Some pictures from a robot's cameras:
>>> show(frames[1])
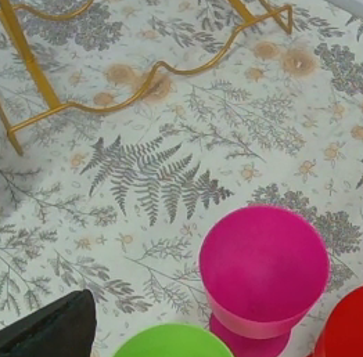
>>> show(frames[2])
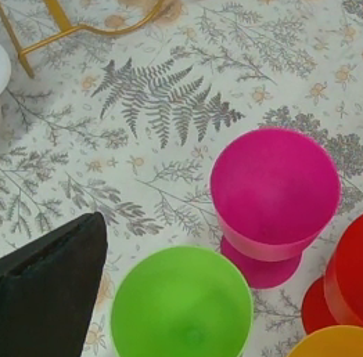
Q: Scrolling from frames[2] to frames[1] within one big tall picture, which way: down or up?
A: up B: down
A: A
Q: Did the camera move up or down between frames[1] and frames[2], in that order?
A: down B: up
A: A
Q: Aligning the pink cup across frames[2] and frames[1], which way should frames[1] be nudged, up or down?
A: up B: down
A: A
